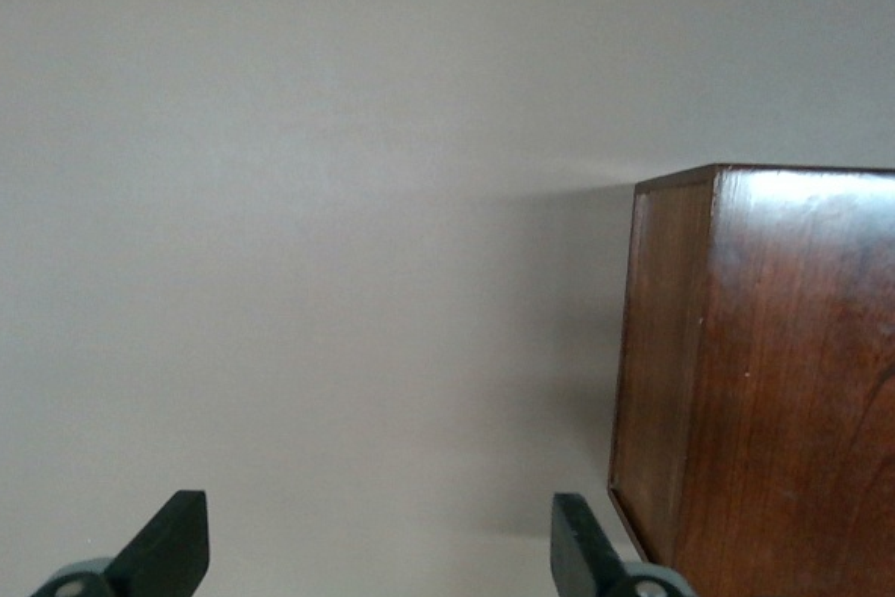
Ignoring sideways offset, the wooden box near (752, 466) is ahead of the fingertips along the gripper's axis by 26.5 cm.
The lateral correction needed for the wooden box near (752, 466) is to the right.
